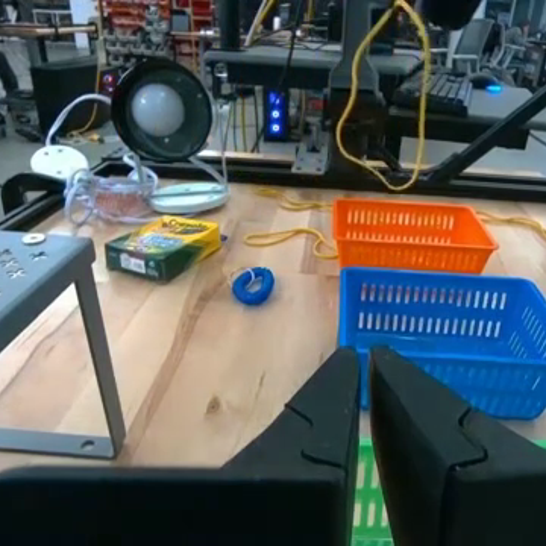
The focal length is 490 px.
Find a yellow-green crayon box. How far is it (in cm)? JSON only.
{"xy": [155, 252], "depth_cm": 46.5}
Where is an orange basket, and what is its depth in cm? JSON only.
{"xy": [381, 247], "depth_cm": 46.5}
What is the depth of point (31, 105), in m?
3.56
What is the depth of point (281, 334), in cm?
40.5
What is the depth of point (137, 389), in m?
0.34
